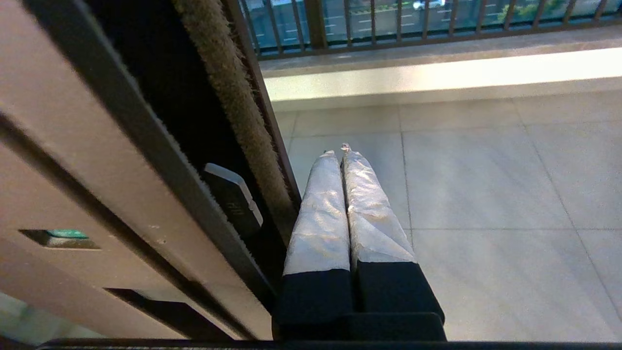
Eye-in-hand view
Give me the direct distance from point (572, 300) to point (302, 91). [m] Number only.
1.5
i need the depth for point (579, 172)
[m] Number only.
1.3
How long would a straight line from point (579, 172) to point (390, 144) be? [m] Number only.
0.8
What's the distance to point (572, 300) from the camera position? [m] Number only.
1.0
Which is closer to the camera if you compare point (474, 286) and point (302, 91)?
point (474, 286)
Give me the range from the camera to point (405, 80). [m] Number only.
1.6
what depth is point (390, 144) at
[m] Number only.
1.6
